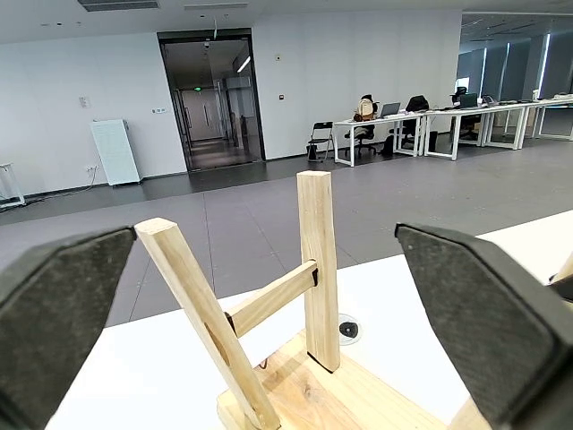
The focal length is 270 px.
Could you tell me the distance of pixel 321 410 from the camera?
0.804 feet

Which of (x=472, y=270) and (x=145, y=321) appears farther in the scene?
(x=145, y=321)

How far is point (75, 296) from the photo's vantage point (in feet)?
0.223

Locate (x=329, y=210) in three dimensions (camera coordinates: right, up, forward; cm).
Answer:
(3.9, 1.2, 22.7)

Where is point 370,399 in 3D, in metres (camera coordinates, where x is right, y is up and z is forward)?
(0.080, -0.161, 0.250)

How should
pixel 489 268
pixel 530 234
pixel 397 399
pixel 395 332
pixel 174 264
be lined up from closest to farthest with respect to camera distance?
pixel 489 268 < pixel 174 264 < pixel 397 399 < pixel 395 332 < pixel 530 234

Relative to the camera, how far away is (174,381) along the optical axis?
324 mm

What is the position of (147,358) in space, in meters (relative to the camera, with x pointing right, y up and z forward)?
(-0.180, -0.176, 0.359)

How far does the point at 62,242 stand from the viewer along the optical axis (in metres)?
0.066

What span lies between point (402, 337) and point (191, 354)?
0.279m

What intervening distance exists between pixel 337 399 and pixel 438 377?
0.124m

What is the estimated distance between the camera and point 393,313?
0.396 meters

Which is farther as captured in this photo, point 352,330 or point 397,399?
point 352,330

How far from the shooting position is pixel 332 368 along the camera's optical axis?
28.1 centimetres

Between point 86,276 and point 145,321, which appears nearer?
point 86,276

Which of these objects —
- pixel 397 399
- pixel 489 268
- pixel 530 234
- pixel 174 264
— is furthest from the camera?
pixel 530 234

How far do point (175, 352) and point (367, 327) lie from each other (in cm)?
26.3

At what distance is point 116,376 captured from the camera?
13.30 inches

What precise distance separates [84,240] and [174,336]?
371 millimetres

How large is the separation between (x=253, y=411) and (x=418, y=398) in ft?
0.561

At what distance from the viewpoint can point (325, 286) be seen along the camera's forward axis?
251 mm

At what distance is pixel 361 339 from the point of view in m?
0.355

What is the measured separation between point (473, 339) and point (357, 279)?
1.418ft
